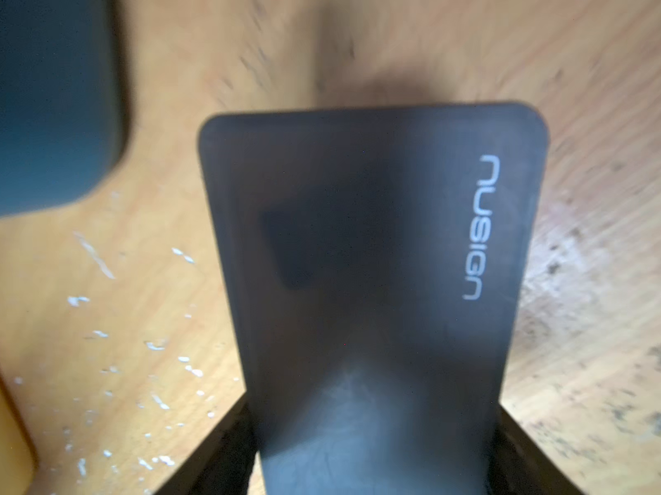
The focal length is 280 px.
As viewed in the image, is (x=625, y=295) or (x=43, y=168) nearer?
(x=625, y=295)

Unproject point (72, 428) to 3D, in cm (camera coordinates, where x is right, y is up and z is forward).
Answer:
(-19.2, -12.6, 22.7)

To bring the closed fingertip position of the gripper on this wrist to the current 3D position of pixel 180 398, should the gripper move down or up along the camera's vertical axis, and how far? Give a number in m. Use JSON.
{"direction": "down", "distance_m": 0.033}

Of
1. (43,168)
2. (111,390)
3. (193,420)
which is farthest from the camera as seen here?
(111,390)

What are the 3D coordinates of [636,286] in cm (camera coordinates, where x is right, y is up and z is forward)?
(9.5, -1.2, 7.8)

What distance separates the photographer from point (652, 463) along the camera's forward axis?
90 millimetres

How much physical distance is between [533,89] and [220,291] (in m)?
0.14

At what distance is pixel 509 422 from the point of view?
0.08 metres

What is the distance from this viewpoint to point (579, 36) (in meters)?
0.07

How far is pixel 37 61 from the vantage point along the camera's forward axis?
9.9 cm

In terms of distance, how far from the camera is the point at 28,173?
110mm

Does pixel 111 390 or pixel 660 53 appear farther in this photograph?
pixel 111 390

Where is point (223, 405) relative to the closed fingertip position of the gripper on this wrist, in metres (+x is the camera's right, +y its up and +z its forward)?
(-0.073, -0.033, 0.069)

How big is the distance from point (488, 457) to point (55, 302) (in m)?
0.25

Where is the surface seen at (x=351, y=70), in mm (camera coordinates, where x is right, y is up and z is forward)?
(8, 57, 95)

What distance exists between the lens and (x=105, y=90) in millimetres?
117

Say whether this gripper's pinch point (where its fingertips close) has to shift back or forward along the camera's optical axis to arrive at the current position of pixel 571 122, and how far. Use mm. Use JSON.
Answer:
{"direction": "back", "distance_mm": 19}

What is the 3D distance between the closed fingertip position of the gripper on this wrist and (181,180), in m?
0.12

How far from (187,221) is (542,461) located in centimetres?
15.2

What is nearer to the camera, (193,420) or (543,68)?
(543,68)

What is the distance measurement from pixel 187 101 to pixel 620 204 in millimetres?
158

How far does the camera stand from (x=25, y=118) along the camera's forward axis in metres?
0.10

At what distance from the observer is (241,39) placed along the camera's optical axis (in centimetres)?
10.6

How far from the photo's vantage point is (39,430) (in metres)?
0.24

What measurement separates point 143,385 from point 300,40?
20.0 cm

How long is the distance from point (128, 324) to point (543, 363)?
8.21 inches

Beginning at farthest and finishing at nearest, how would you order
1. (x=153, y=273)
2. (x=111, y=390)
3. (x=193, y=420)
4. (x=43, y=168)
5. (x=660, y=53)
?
1. (x=111, y=390)
2. (x=193, y=420)
3. (x=153, y=273)
4. (x=43, y=168)
5. (x=660, y=53)
